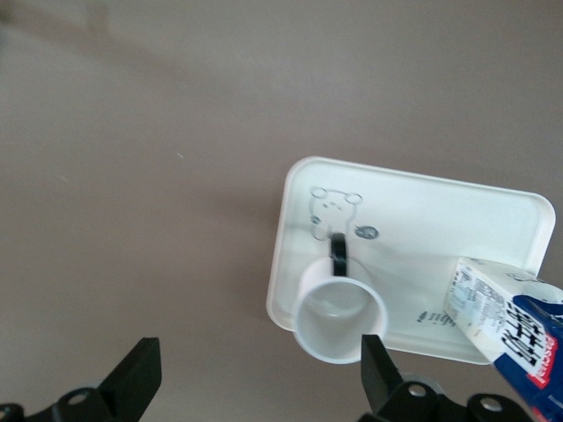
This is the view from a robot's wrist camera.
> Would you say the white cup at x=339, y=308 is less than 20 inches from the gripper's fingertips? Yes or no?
yes
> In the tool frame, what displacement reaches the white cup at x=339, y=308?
3.1 inches right, then 3.1 inches down, then 10.1 inches forward
